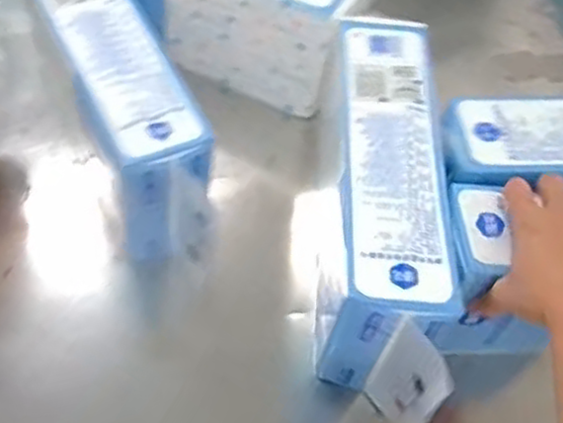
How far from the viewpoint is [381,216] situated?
1.930ft

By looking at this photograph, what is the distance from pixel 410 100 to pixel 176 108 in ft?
0.700

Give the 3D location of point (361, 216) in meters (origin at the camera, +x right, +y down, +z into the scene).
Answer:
(0.064, 0.004, 0.586)

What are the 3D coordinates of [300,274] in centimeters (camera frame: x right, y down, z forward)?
(2.2, 7.8, 90.0)

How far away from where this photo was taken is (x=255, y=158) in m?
0.890

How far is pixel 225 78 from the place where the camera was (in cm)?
83.2

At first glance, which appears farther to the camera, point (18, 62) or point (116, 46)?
point (18, 62)

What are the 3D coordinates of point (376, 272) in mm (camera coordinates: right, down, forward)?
(72, 47, 557)

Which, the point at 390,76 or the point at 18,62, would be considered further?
the point at 18,62

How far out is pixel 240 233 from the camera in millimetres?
911

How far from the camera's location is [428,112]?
2.146 ft

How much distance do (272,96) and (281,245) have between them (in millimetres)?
197

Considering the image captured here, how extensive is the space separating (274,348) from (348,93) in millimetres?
377

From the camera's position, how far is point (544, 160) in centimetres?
63.4

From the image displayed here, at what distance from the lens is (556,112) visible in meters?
0.671

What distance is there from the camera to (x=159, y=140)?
601 millimetres

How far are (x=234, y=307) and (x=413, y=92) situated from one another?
392 millimetres

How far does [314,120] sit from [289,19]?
163 mm

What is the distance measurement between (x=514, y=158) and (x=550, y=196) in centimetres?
6.0

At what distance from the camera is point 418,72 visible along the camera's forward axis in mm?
679
